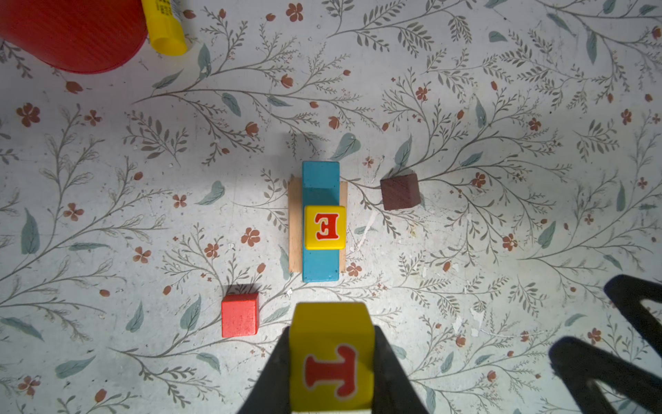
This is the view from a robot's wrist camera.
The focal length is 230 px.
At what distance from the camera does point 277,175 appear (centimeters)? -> It's about 22.1 centimeters away.
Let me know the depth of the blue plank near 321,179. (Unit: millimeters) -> Roughly 183 millimeters.
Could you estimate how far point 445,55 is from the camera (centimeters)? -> About 24.2 centimeters.
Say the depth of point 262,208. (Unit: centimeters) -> I'd estimate 21.9 centimeters.
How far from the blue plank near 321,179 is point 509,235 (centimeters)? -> About 22.8 centimeters, straight-line.
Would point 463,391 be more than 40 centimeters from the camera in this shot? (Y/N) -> N
